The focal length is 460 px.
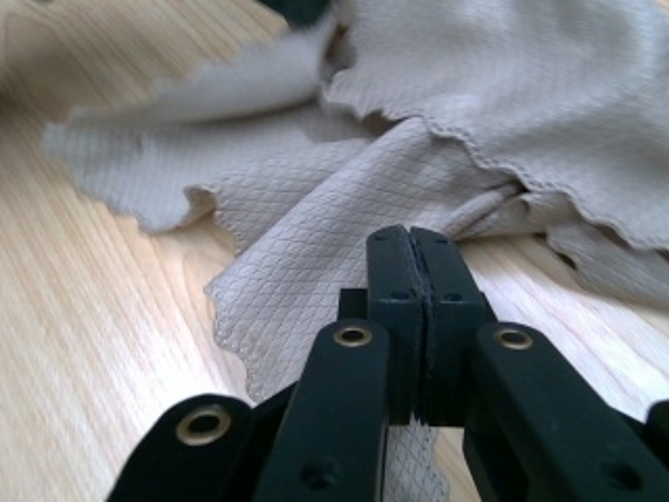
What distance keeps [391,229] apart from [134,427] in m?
0.086

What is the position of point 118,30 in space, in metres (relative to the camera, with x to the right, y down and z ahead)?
(-0.090, -0.093, 0.197)

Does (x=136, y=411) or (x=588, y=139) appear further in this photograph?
(x=136, y=411)

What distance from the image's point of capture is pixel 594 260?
0.106 meters

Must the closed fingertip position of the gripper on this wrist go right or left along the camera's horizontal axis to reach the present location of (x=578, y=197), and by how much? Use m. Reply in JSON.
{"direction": "right", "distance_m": 0.033}

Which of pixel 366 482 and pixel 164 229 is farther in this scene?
pixel 164 229

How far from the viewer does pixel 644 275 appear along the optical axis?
0.317 feet

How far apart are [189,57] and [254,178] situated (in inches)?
3.75

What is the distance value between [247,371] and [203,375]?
27 mm

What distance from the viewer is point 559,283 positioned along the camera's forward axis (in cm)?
12.1

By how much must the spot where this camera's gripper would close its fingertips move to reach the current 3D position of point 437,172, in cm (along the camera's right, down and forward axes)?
(0.6, -2.4, -0.9)

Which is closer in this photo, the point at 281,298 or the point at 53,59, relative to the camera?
the point at 281,298

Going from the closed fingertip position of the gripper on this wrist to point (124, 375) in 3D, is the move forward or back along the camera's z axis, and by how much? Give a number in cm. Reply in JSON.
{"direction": "forward", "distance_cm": 1.8}

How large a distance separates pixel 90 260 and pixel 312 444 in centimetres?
12.3

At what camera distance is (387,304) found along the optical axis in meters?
0.073

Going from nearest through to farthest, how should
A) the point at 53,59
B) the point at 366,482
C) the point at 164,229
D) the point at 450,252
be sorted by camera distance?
the point at 366,482
the point at 450,252
the point at 164,229
the point at 53,59

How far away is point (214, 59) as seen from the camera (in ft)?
0.594

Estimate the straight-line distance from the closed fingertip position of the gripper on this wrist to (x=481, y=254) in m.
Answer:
0.029

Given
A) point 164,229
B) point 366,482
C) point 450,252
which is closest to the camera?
point 366,482

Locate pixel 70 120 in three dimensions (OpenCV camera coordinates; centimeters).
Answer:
(-9.8, -4.9, 17.6)

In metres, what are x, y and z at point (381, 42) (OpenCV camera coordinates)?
(0.013, -0.056, 0.121)

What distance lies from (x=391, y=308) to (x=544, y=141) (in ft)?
0.168

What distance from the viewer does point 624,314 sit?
11.5 cm

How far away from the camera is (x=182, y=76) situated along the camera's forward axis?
0.589 ft

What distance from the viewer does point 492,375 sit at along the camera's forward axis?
0.061 m

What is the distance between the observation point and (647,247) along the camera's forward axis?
90 millimetres
